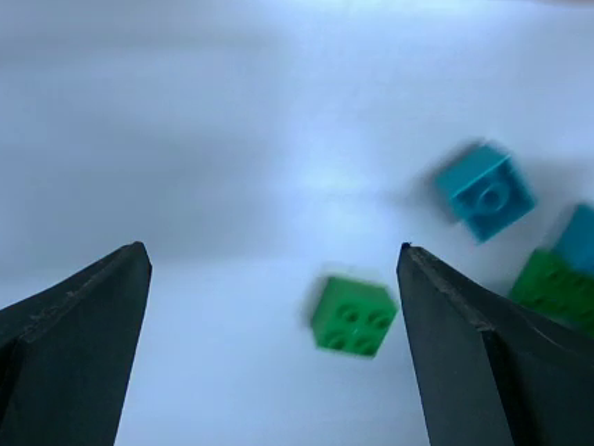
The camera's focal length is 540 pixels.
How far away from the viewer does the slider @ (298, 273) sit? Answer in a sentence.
I can't see the slider here.
depth from camera for the teal brick @ (485, 190)
Answer in a sentence.
The teal brick @ (485, 190) appears at a camera distance of 9 inches.
How far away does the point at (137, 385) sit from the point where this was shot? Answer in a sentence.
The point at (137, 385) has a depth from the camera of 11 inches.
